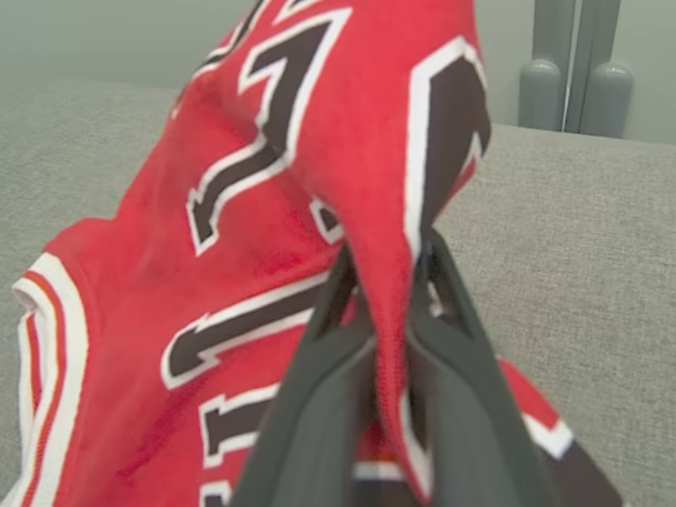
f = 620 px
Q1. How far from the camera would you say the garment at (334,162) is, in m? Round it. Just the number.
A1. 0.09

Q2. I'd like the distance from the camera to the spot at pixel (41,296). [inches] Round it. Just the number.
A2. 8

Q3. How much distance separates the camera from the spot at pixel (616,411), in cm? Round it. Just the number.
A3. 21

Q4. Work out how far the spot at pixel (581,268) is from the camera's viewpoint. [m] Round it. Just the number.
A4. 0.26

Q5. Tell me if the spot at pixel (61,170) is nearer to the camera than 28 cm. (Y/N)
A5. N

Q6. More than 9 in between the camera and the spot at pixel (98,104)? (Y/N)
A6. Y

